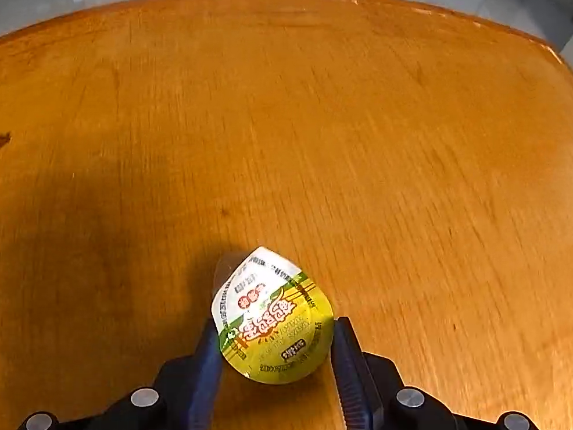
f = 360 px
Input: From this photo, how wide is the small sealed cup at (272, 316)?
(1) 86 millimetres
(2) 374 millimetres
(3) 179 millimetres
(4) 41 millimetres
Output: 4
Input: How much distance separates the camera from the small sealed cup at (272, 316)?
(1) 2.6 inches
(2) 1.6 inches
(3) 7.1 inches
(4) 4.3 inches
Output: 4
